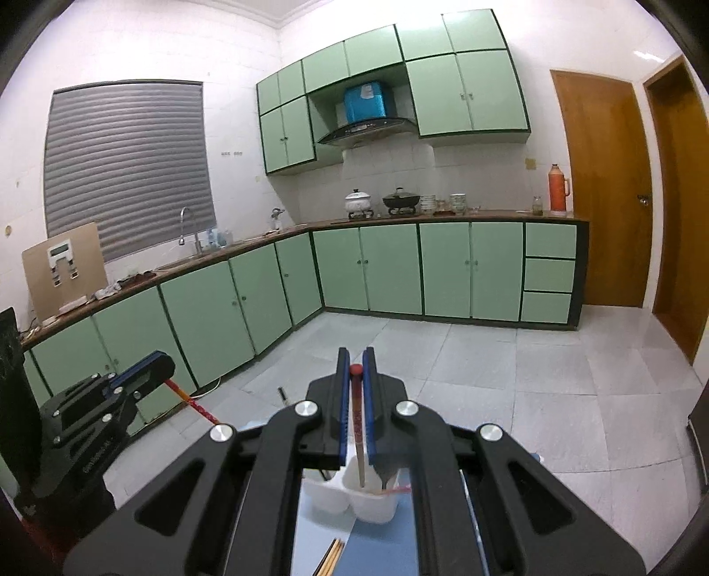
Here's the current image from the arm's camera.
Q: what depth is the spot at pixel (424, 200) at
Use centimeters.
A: approximately 183.9 cm
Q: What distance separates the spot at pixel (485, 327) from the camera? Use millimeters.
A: approximately 1773 mm
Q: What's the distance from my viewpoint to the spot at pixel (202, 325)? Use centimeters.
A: approximately 141.8 cm
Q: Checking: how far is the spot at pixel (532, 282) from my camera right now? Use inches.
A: approximately 59.5 in
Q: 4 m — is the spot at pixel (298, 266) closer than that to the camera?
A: yes
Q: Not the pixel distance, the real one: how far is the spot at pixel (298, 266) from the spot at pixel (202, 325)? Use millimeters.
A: approximately 948 mm
